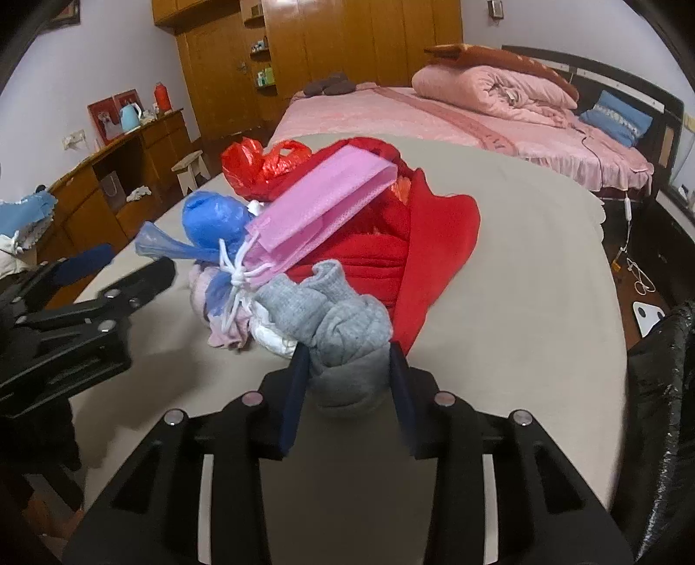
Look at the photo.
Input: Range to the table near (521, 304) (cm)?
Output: 15.8 cm
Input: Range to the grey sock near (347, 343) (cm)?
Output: 10.9 cm
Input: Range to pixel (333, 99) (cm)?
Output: 123.5 cm
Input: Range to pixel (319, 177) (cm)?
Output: 12.8 cm
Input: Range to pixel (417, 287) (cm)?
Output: 13.5 cm
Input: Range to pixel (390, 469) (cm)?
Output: 10.3 cm
